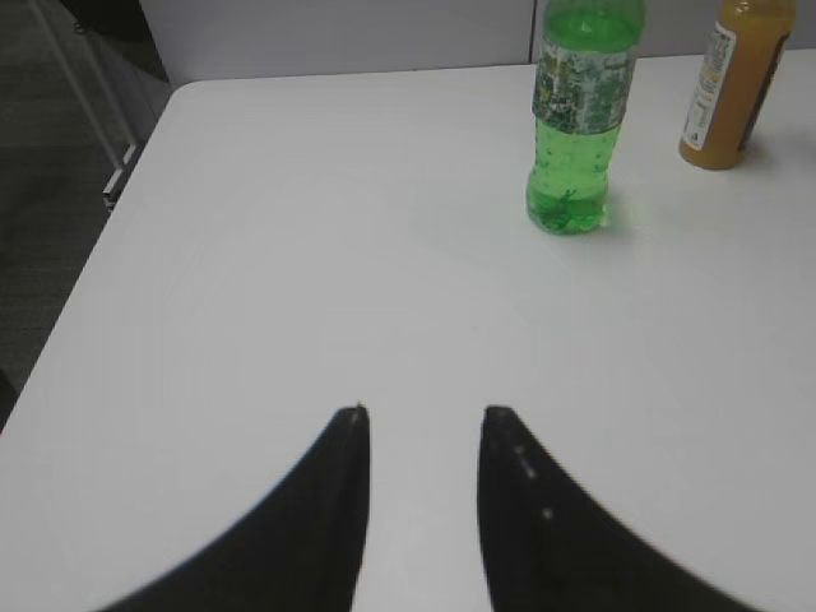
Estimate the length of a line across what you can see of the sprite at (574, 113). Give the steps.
Real size ≈ 5.7 cm
Endpoints: (533, 107), (621, 120)
Size in the image = √((621 - 533)² + (120 - 107)²) = 89 px
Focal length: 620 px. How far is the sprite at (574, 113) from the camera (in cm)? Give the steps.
Distance from the camera = focal length · real size / size in the image = 620 · 5.7 / 89 = 39.7 cm
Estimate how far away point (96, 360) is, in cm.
40.4
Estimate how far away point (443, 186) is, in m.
0.52
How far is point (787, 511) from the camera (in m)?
0.33
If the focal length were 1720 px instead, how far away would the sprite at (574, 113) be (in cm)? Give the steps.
Distance from the camera = focal length · real size / size in the image = 1720 · 5.7 / 89 = 110.2 cm
